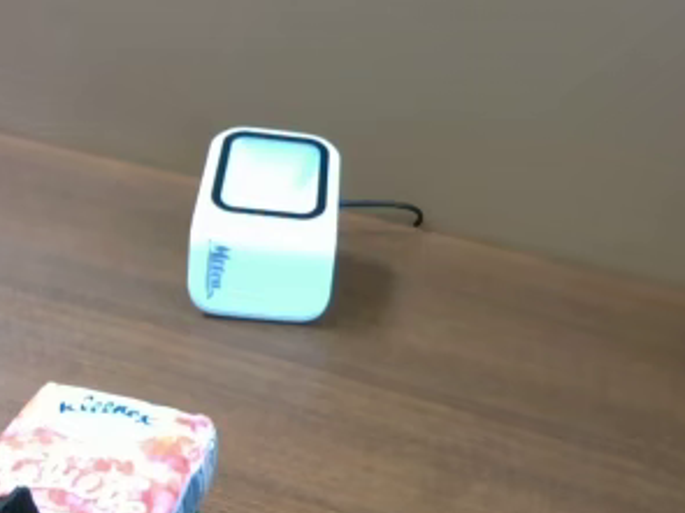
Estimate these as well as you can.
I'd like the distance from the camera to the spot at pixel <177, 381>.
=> 0.42m
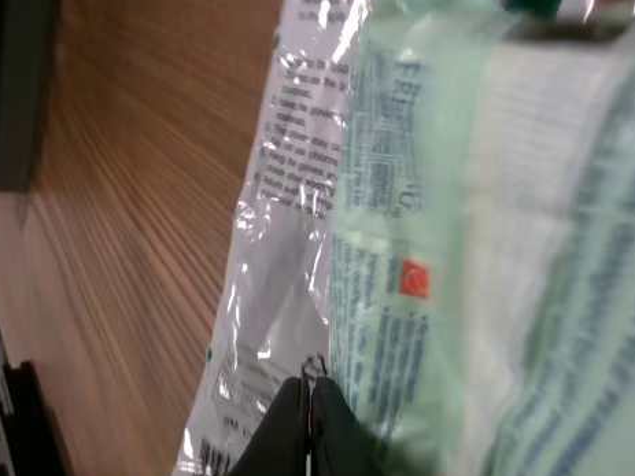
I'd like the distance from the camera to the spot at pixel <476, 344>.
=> 0.09m
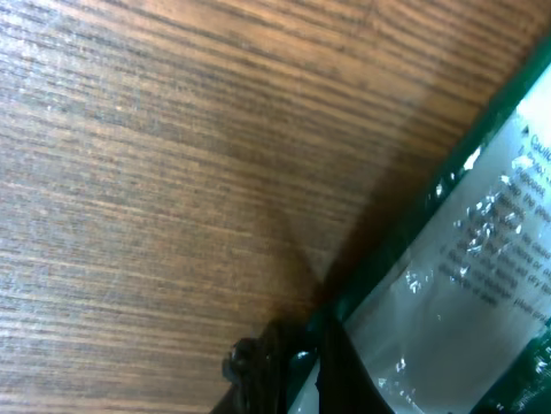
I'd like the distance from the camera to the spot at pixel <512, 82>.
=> 0.09m
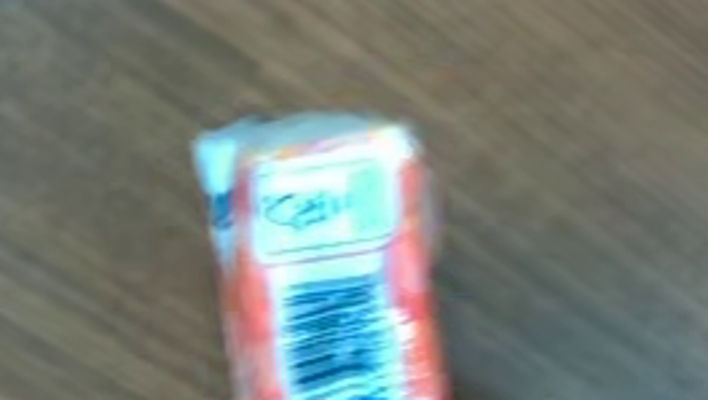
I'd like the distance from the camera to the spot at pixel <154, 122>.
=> 0.16m
